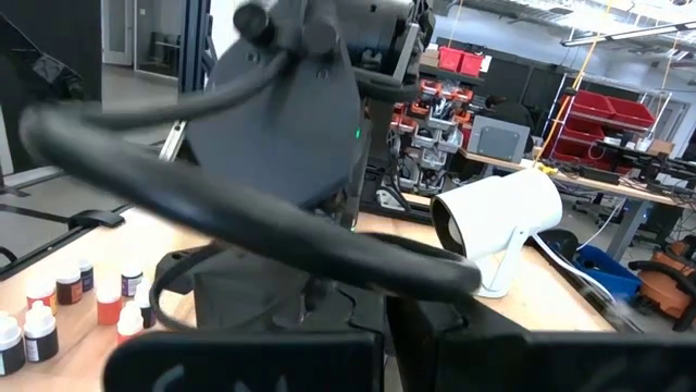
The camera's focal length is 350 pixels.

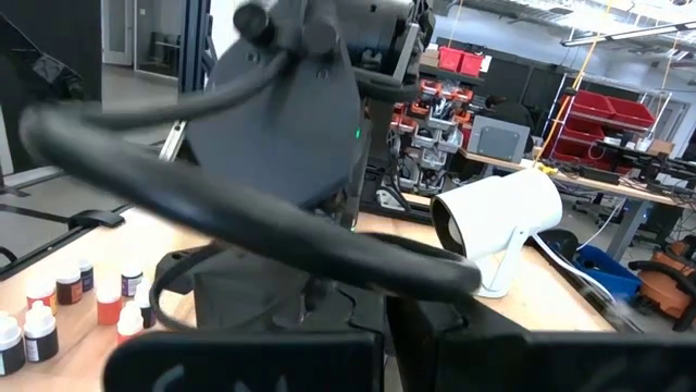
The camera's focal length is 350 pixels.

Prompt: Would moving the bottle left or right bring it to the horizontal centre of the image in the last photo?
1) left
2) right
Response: 2

